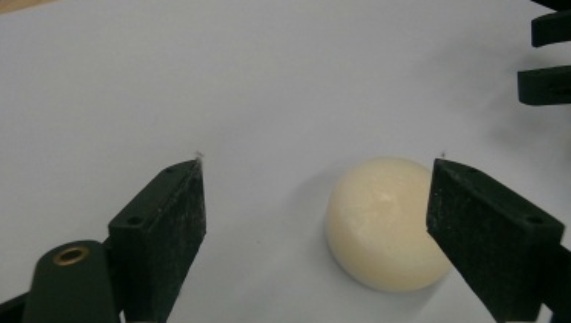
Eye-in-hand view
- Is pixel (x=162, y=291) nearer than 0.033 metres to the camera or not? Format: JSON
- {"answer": false}
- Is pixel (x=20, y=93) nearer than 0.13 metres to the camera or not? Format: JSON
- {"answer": false}
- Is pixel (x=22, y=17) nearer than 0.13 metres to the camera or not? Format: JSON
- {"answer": false}
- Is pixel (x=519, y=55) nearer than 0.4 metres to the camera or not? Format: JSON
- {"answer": true}
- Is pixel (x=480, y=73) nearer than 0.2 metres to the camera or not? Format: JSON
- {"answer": false}
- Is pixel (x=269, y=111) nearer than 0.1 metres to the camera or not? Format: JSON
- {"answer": false}
